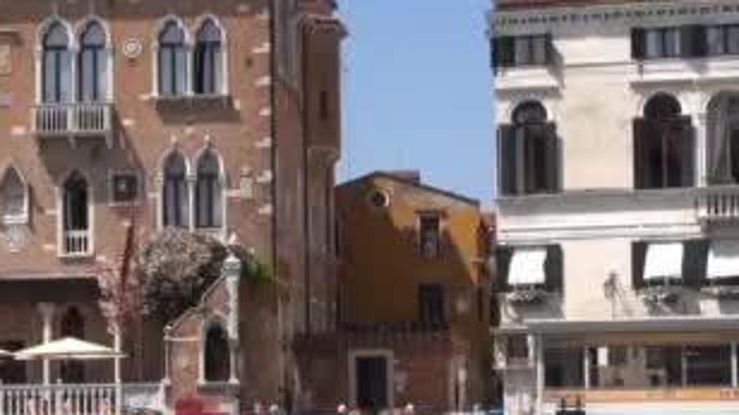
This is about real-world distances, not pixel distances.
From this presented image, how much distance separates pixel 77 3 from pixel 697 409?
14.9m

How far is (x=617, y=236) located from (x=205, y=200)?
7.69 metres

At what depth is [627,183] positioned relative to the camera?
43509mm

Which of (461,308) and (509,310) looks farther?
(461,308)

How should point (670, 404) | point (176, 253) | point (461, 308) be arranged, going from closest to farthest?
point (670, 404), point (176, 253), point (461, 308)

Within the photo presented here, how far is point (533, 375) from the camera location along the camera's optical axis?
41.4 meters

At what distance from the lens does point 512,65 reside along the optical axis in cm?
4388

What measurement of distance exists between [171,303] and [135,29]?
5.15 meters

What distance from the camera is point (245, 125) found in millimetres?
45913

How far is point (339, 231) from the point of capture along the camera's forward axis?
55.7 meters

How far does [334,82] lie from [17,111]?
9284mm

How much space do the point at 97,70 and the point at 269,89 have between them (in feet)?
10.5

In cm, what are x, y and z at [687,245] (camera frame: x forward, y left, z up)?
(4307, -536, -65)

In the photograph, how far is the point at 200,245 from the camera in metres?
44.9

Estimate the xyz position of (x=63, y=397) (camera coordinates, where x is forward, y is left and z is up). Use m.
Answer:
(42.43, 5.12, -3.17)

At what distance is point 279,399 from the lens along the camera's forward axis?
4593cm

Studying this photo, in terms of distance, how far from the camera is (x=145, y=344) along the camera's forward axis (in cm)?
4551

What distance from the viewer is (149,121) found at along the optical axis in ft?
151

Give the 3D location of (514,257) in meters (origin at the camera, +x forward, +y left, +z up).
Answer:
(43.74, -2.49, -0.87)

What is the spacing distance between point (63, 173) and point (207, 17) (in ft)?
12.6

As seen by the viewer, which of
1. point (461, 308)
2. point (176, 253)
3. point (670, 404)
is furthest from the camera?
point (461, 308)

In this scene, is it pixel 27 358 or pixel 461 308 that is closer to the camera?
pixel 27 358
